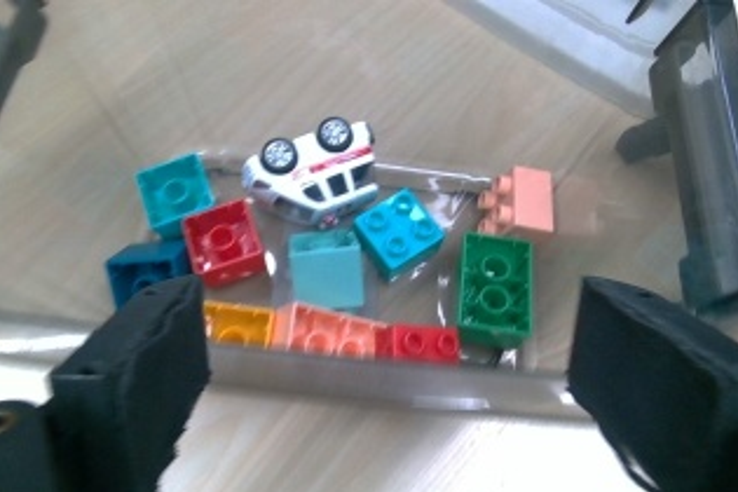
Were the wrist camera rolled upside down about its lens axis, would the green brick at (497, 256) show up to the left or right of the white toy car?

Left.

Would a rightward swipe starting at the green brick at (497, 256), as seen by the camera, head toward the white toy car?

No.

